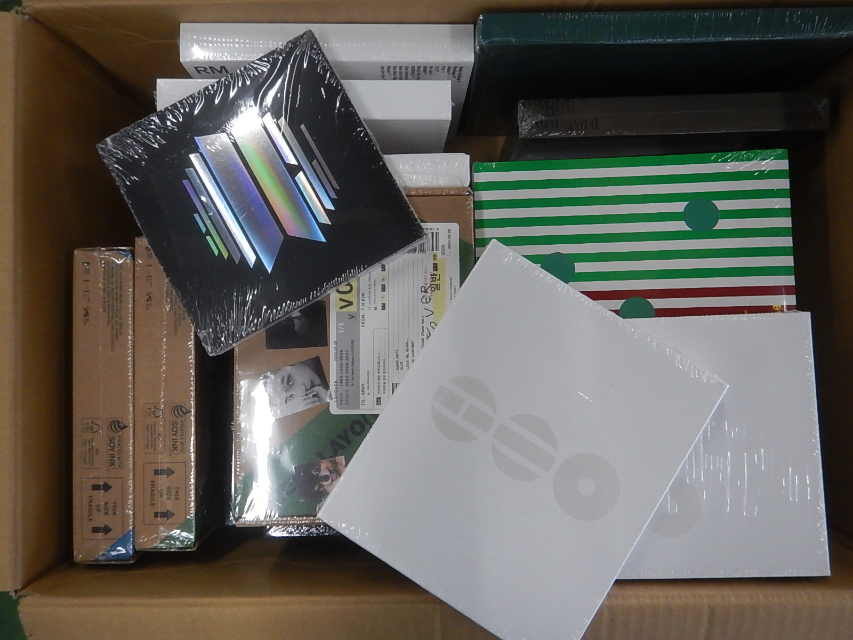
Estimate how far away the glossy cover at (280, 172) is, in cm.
36.3
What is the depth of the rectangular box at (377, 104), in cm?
47.7
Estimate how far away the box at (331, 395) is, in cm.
39.9
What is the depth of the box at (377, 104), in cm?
47.7
